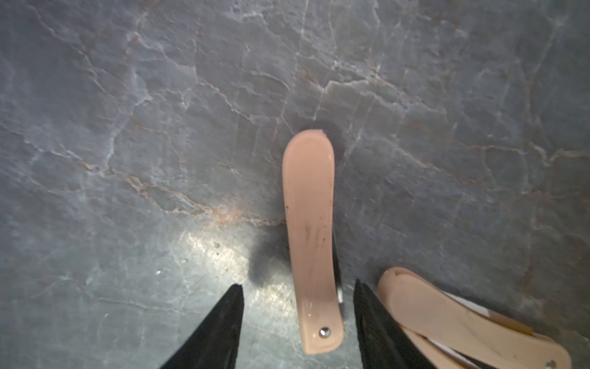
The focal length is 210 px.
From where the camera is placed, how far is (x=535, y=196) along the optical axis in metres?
0.092

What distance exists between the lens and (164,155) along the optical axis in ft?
0.312

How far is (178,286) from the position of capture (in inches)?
4.11

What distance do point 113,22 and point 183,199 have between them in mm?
76

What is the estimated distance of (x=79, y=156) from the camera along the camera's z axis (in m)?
0.097

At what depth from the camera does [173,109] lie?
9.2 cm

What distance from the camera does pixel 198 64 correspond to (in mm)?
89

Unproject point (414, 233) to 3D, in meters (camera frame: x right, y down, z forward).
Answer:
(0.055, 0.023, 0.096)

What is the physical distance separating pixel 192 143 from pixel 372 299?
9.8 centimetres

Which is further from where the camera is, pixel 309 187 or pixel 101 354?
pixel 101 354

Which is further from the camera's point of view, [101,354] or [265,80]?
[101,354]

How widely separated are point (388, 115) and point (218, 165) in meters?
0.078

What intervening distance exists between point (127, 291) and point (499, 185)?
0.185 m

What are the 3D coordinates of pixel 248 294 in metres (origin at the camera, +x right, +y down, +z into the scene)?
(-0.023, 0.053, 0.103)

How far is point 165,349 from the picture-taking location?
0.362 ft

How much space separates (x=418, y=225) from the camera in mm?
95
